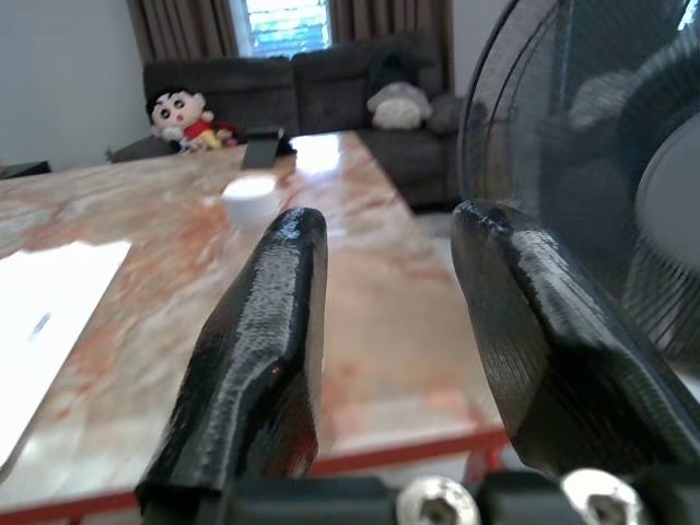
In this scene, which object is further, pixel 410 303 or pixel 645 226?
pixel 410 303

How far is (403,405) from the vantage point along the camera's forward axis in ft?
0.80

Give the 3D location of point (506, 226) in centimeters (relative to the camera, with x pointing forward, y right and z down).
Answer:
(7.5, 2.6, -0.6)

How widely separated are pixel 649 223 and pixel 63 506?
0.33 meters

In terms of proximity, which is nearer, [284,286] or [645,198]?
[284,286]

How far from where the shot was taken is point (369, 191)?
1.890 ft

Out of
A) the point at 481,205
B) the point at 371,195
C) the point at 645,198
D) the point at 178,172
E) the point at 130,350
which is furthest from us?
the point at 178,172

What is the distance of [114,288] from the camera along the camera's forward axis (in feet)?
1.31

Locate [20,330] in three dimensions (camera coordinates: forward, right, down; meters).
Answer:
(0.347, -0.261, 0.055)

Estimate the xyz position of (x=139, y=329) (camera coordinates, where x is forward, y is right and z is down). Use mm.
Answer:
(332, -160, 52)

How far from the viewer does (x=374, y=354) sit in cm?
28.3

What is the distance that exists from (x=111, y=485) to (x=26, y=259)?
0.38m

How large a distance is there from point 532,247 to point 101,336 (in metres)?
0.34

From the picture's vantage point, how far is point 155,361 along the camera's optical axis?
295 millimetres

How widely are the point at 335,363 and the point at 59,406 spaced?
168 mm

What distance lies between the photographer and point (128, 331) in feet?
1.08

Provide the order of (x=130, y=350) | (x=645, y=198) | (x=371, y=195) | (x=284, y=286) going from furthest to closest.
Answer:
(x=371, y=195) → (x=130, y=350) → (x=645, y=198) → (x=284, y=286)

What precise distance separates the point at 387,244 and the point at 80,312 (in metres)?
0.27

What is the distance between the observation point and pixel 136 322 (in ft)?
1.12

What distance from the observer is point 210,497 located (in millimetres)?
50

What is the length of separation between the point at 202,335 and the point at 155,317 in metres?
0.31

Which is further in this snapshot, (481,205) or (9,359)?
(9,359)

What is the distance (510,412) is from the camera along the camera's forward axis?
2.82 inches
